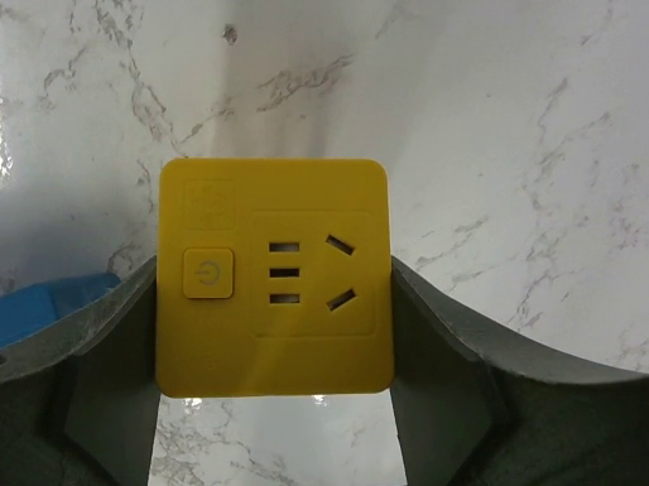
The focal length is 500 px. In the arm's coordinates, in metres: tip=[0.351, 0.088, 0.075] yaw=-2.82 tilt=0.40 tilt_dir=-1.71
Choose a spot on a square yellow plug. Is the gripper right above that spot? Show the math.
Square yellow plug: at (274, 246)
Going straight down, the gripper lands at: (275, 266)
Error right in the image ≈ -0.004 m
Error up in the image ≈ 0.019 m
Image right, in the arm's axes = (cos(yaw), sin(yaw)) = (cos(-2.82), sin(-2.82)) = (-0.949, -0.316)
Image up, in the arm's axes = (-sin(yaw), cos(yaw)) = (0.316, -0.949)
Move = error right × image right + error up × image up = -0.004 × (-0.949, -0.316) + 0.019 × (0.316, -0.949) = (0.010, -0.017) m
Goal = tip + move = (0.351, 0.088) + (0.010, -0.017) = (0.361, 0.071) m
Distance to move = √(0.010² + (-0.017)²) = 0.01972 m
Lined up (within 0.02 m)? 0.01972 < 0.02, so yes
